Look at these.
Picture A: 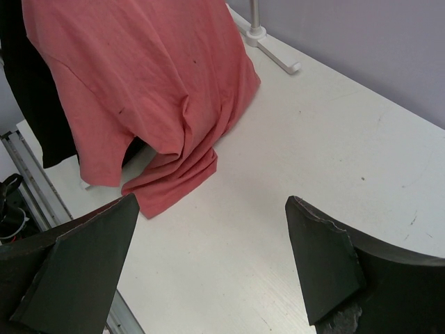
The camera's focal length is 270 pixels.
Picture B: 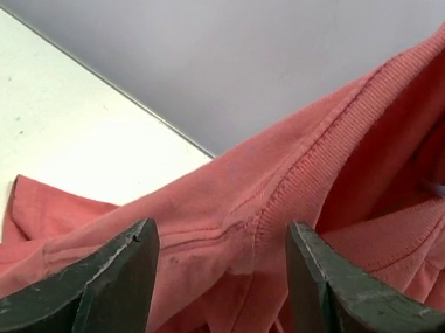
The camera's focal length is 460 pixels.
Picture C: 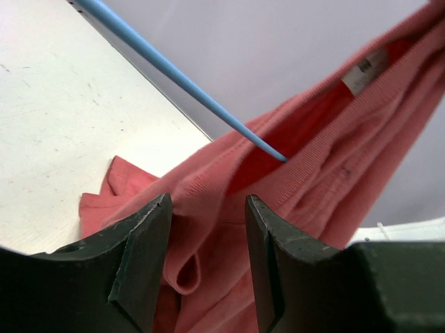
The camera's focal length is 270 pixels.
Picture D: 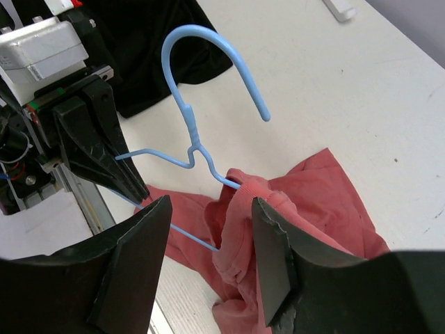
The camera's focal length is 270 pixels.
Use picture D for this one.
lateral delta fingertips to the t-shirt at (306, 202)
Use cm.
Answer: right: 14.4cm
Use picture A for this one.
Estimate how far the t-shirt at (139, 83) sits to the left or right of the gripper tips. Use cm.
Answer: left: 12.3cm
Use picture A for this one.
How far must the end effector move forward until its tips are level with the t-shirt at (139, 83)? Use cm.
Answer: about 28.1cm
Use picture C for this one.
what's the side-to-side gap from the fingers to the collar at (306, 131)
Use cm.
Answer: right: 5.6cm
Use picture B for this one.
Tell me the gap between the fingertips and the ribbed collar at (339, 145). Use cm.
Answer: about 4.7cm
